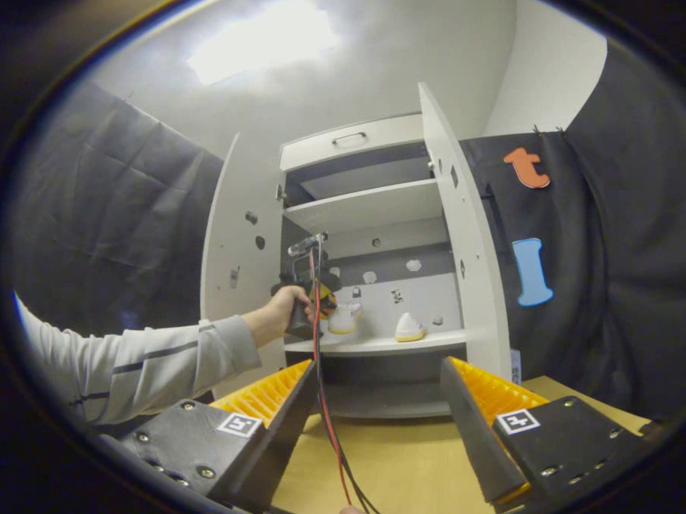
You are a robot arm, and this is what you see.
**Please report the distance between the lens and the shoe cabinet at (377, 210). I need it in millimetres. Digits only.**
790

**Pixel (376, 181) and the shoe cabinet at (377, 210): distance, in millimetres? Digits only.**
172

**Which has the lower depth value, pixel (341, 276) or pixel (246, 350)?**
pixel (246, 350)

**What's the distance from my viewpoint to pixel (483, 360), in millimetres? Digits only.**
300

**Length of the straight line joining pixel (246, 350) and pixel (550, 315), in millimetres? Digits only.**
1064

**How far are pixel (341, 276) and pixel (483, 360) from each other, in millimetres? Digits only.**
647

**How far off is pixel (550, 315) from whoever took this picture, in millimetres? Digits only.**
694

